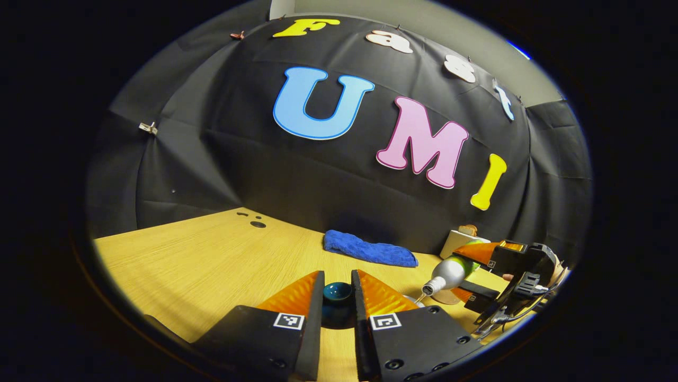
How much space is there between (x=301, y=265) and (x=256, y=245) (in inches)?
5.28

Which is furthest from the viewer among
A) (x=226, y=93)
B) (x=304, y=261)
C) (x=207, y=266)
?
(x=226, y=93)

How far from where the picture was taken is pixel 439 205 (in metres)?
0.69

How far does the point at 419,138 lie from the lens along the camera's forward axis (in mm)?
624

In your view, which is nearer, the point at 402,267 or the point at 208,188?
the point at 402,267

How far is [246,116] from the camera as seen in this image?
538mm

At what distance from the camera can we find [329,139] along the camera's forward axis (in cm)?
60.5

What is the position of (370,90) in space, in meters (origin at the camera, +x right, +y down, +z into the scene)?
(0.113, -0.484, 0.571)

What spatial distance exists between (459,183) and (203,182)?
3.754ft

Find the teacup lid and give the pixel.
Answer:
[337,294]

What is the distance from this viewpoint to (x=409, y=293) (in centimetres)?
32.6

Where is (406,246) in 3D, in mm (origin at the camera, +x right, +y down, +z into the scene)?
(293, 272, 726)

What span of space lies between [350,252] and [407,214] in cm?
32.2

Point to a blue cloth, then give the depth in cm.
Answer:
(369, 249), 58.2 cm

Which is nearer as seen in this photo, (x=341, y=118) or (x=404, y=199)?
(x=341, y=118)

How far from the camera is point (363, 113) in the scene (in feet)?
1.95

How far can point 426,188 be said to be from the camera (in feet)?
2.19

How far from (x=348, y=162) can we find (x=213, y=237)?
1.731ft

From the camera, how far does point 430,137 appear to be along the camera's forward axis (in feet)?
2.05
